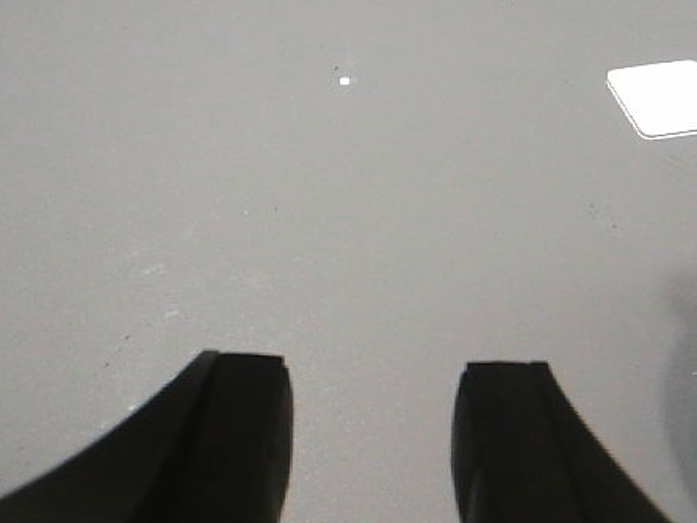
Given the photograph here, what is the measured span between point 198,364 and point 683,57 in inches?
21.37

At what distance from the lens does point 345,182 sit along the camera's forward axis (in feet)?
1.576

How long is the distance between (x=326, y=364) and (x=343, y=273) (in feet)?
0.199

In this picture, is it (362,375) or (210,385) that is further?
(362,375)

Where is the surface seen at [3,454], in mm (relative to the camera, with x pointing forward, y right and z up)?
(368, -159, -89)

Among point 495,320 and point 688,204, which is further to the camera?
point 688,204

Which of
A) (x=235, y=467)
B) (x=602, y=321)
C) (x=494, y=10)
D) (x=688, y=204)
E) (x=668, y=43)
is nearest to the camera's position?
(x=235, y=467)

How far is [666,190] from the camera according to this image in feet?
1.523

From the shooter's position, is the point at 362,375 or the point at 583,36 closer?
the point at 362,375

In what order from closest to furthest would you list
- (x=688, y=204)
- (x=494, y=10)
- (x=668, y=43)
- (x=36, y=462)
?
(x=36, y=462) < (x=688, y=204) < (x=668, y=43) < (x=494, y=10)

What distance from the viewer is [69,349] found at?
1.330 ft

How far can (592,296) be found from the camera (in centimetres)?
41.4

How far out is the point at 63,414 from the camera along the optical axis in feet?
1.249

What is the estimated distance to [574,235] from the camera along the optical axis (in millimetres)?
443

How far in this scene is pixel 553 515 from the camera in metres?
0.082

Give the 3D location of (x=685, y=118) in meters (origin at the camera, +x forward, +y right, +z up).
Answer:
(0.509, 0.227, 0.097)

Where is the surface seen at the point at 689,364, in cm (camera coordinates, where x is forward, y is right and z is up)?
(38.3, 17.2, -5.1)

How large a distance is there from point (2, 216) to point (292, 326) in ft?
0.647

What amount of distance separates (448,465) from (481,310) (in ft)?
0.300

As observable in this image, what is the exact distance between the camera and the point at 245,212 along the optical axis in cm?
46.6

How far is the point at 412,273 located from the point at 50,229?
0.215 m

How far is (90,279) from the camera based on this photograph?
436 millimetres
